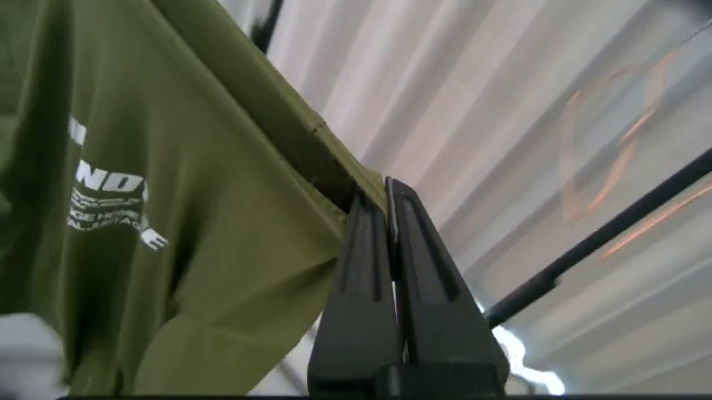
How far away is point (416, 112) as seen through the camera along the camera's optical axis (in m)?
1.353

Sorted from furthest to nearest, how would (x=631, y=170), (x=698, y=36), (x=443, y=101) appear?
(x=443, y=101), (x=631, y=170), (x=698, y=36)

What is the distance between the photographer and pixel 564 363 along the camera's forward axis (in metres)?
1.358

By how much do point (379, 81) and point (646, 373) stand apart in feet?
4.539

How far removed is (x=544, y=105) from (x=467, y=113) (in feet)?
0.793

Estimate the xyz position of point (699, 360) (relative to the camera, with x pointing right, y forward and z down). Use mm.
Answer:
(1080, 1101, 499)

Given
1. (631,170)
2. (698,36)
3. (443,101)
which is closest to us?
(698,36)

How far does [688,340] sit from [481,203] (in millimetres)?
736

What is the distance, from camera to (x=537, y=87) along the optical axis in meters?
1.076

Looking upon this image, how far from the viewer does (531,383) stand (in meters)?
1.410

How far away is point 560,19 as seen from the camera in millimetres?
988

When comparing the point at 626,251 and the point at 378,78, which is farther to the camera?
the point at 378,78

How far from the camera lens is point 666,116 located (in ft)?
3.070

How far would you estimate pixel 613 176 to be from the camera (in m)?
1.049

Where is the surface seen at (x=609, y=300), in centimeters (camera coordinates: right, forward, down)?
(85.3, 117.8, 33.3)

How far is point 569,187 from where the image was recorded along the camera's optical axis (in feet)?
3.669

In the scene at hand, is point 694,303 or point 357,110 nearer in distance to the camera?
point 694,303

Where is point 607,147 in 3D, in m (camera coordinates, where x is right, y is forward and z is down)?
(0.738, 1.025, -0.154)

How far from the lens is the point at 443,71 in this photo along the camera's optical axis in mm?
1236

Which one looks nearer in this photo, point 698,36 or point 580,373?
point 698,36

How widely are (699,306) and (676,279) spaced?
9.8cm

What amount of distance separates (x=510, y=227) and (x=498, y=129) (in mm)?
350

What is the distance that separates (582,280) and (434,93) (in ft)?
2.713
